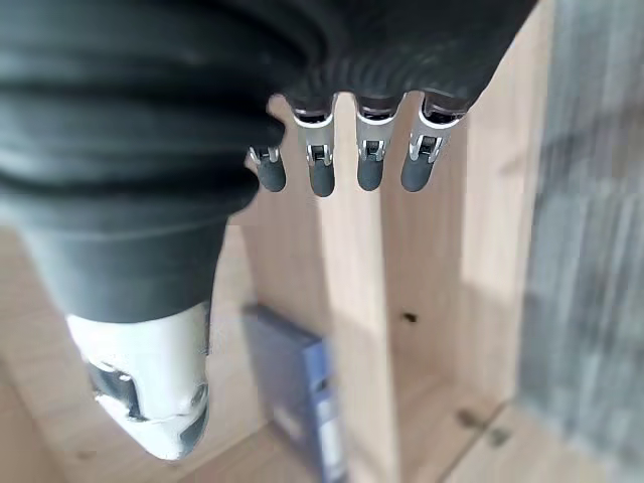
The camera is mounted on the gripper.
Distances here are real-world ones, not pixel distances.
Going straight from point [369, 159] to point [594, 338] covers 27.3 inches.
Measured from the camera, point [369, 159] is 6.6 inches away.
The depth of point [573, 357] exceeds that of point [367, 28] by 22.5 inches.
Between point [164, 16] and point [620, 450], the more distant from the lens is point [620, 450].
